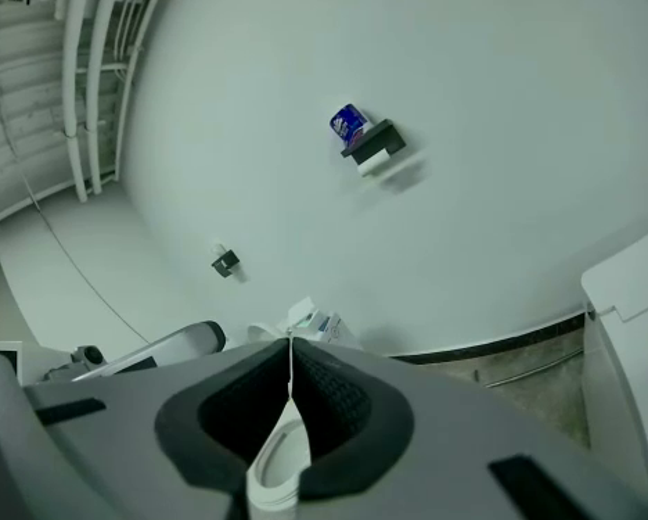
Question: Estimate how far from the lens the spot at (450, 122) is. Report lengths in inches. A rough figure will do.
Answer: About 19 in

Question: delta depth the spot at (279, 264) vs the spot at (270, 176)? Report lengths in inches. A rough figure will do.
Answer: About 11 in

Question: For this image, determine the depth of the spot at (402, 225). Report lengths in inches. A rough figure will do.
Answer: About 29 in

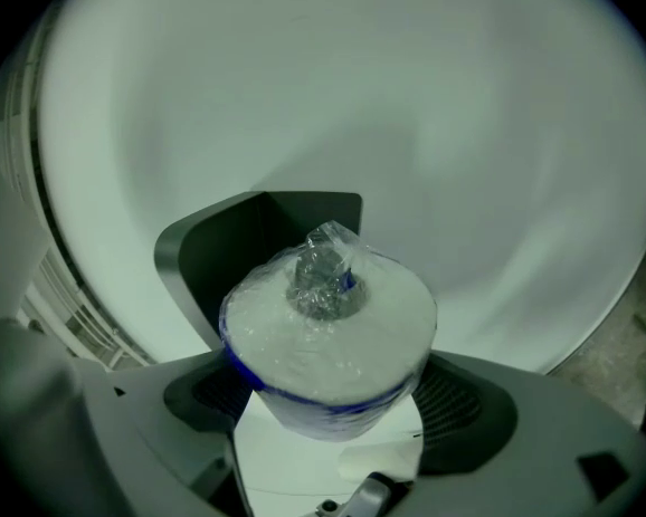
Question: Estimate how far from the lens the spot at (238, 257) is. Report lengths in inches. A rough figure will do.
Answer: About 4 in

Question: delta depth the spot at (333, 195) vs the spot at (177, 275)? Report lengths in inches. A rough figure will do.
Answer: About 2 in

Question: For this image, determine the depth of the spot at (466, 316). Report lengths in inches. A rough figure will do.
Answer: About 6 in

